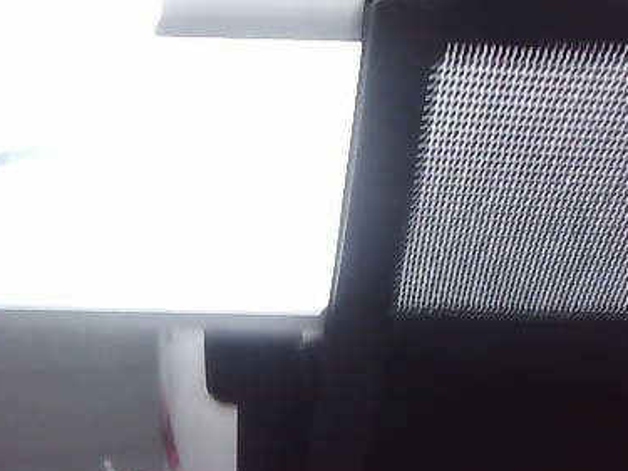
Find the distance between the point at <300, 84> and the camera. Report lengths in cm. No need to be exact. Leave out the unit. 87
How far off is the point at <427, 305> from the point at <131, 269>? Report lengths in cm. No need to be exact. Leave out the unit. 21
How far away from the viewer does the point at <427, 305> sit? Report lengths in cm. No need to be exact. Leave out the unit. 44
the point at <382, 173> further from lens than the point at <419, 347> No.
